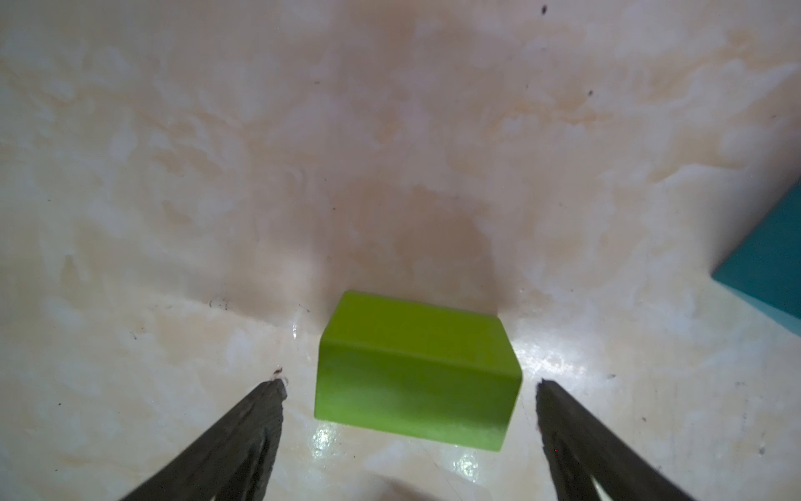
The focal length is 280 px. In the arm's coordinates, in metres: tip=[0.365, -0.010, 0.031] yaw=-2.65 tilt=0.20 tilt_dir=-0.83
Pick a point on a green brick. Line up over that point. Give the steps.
Green brick: at (418, 368)
Where the gripper would land: (403, 398)
Error right in the picture ≈ 0.005 m
Error up in the picture ≈ 0.019 m
Picture right, in the arm's axes = (cos(yaw), sin(yaw)) = (cos(-2.65), sin(-2.65)) = (-0.882, -0.472)
Picture up, in the arm's axes = (-sin(yaw), cos(yaw)) = (0.472, -0.882)
Move = error right × picture right + error up × picture up = 0.005 × (-0.882, -0.472) + 0.019 × (0.472, -0.882) = (0.005, -0.019) m
Target = tip + move = (0.365, -0.010) + (0.005, -0.019) = (0.370, -0.029) m
Distance to move = √(0.005² + (-0.019)²) = 0.01965 m
Lined up before the move (within 0.02 m)? 0.01965 < 0.02, so yes
